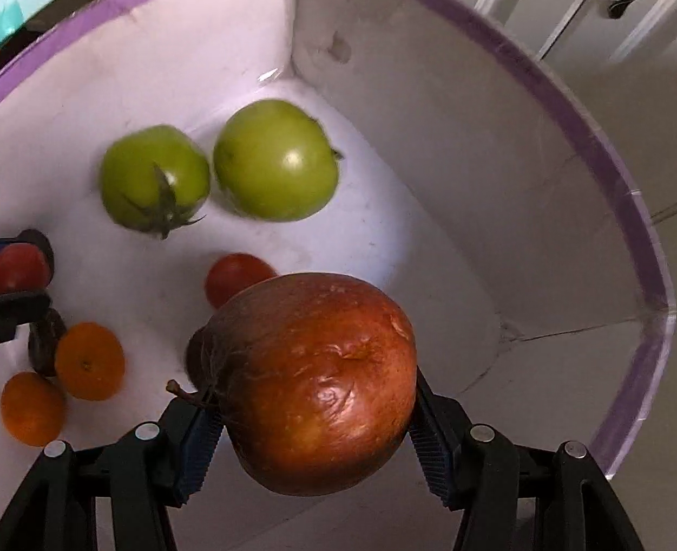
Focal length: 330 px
- Let me know the depth of the wrinkled apple located at [313, 380]. I need it in centimetres. Return JSON.
- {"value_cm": 7.0}
- For this image, determine the depth of the point at [60, 315]. I need it in centimetres. Return JSON.
- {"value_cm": 14.4}
- What's the as-the-crow-flies distance from the wrinkled apple located at [313, 380] to the point at [218, 146]? I need it in centimetres. Return JSON.
- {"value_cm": 11.7}
- Checking: how far is the point at [422, 11] from the point at [361, 161]? I need it in centimetres. Return JSON.
- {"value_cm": 9.9}
- In this picture, how far from the camera is the point at [117, 131]? I need it in centimetres. Return JSON.
- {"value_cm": 14.4}
- Range to the point at [361, 161]? I need it in centimetres. Return JSON.
- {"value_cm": 19.0}
- Tell me the depth offset from the point at [322, 397] to the point at [218, 146]. I need it in centimetres. Return JSON.
- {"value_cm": 6.9}
- What depth would a depth sensor at the camera report for the point at [422, 11]? I need it in centimetres. Return JSON.
- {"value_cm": 10.3}
